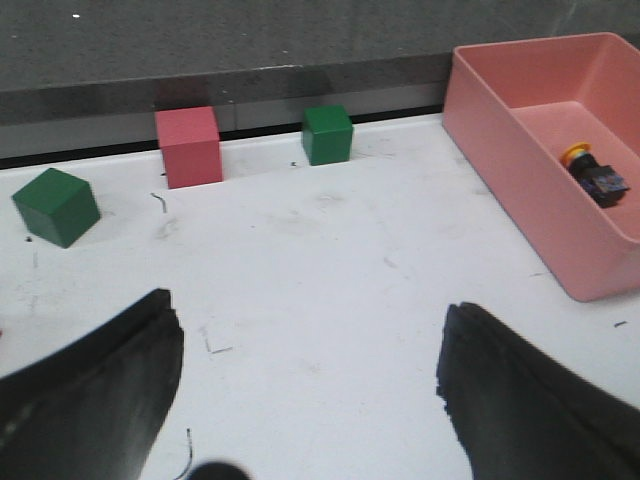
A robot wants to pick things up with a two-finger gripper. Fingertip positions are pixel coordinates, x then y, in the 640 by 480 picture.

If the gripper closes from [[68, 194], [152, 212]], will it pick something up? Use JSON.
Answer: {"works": false, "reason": "finger_hits_object"}

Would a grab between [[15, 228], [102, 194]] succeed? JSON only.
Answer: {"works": true}

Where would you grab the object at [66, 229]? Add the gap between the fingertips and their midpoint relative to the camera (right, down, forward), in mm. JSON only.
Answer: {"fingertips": [[18, 236], [101, 191]], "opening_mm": 83, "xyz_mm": [-248, -4, 473]}

